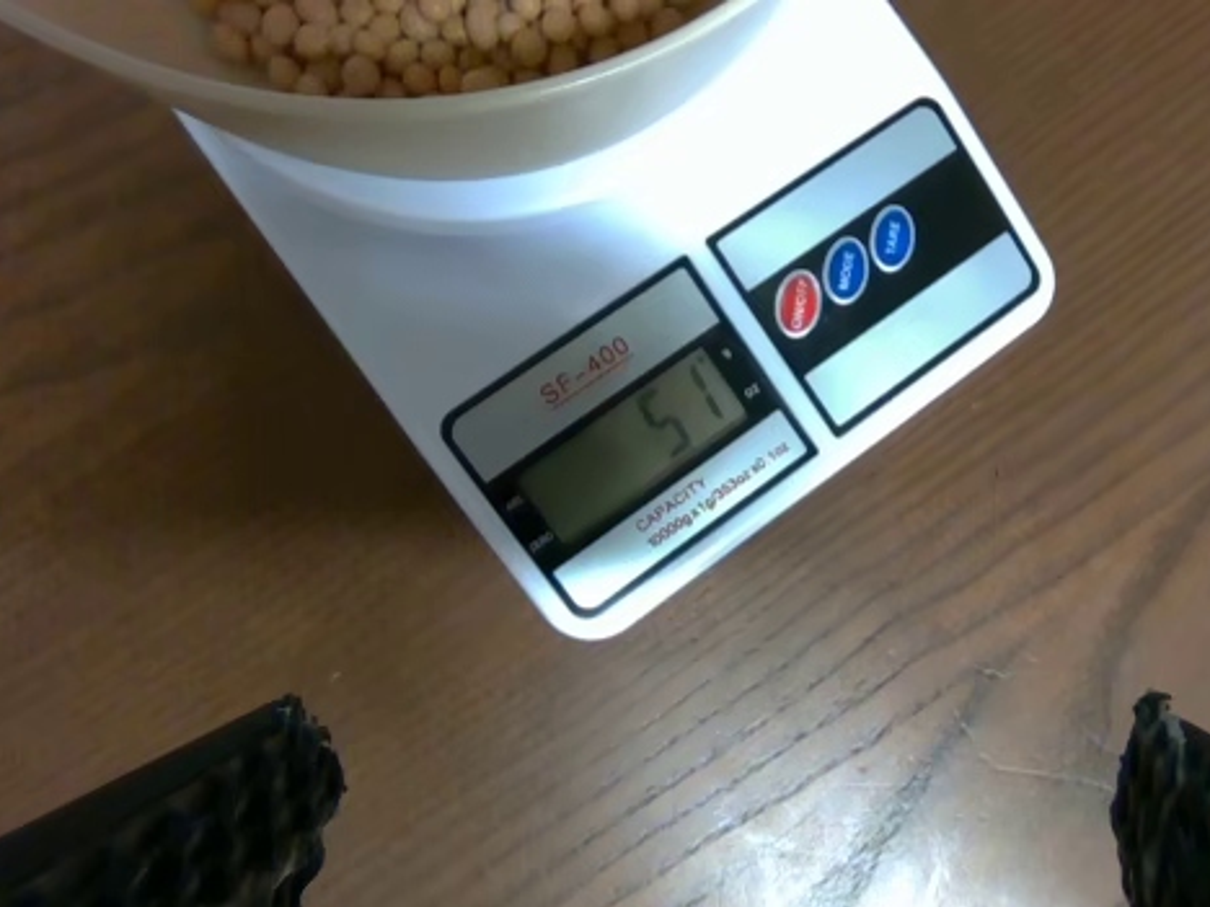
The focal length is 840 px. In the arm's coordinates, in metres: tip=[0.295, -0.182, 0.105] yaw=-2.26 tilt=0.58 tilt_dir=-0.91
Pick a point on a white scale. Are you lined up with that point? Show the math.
White scale: at (753, 388)
Spot straight below the gripper: (663, 655)
Gap right in the picture ≈ 0.019 m
Gap up in the picture ≈ 0.064 m
Picture right, in the arm's axes = (cos(yaw), sin(yaw)) = (cos(-2.26), sin(-2.26)) = (-0.636, -0.772)
Picture up, in the arm's axes = (-sin(yaw), cos(yaw)) = (0.772, -0.636)
Move = gap right * picture right + gap up * picture up = 0.019 * (-0.636, -0.772) + 0.064 * (0.772, -0.636) = (0.037, -0.055) m
New position = tip + move = (0.295, -0.182) + (0.037, -0.055) = (0.332, -0.237) m
Length of the move = sqrt(0.037^2 + (-0.055)^2) = 0.066 m
Lined up (within 0.02 m)? 0.066 >= 0.02, so no
